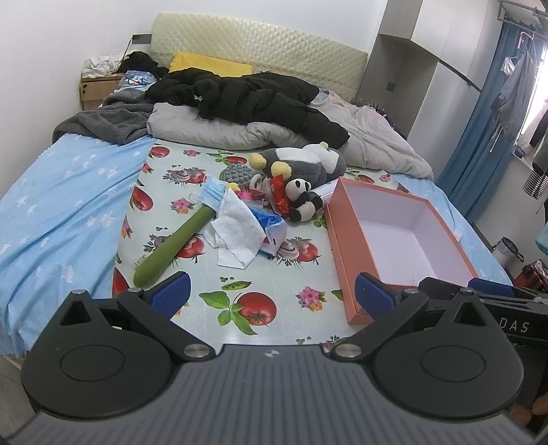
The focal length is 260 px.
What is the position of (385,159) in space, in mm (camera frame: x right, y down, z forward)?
(492, -246, 1045)

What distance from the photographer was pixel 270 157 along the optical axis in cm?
71.7

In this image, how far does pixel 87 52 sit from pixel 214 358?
83.93 inches

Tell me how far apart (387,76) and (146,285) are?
257.5 centimetres

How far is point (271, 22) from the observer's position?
5.524 ft

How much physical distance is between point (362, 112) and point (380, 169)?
0.582 metres

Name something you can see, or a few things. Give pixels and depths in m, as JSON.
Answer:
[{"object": "long green plush", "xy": [173, 244], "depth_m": 0.463}, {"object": "large grey penguin plush", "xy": [304, 161], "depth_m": 0.693}, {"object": "black jacket", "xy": [246, 99], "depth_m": 0.896}, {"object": "blue face mask", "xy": [214, 191], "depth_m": 0.592}, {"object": "empty orange box", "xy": [346, 246], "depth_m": 0.519}, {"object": "small panda plush", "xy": [302, 202], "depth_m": 0.638}]

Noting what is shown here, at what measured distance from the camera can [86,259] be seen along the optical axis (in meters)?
0.386

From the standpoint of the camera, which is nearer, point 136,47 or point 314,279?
point 314,279

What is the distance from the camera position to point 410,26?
4.470 feet

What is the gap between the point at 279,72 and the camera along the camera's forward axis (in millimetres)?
1899

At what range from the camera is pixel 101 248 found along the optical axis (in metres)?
0.418

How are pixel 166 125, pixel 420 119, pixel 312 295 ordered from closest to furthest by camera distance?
1. pixel 312 295
2. pixel 166 125
3. pixel 420 119

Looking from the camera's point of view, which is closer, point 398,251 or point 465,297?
point 465,297

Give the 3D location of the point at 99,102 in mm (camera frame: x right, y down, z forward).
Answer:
(-1282, -829, 1422)

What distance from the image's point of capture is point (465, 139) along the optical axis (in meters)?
2.051

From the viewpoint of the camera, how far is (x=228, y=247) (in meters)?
0.520

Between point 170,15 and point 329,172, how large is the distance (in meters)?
1.887
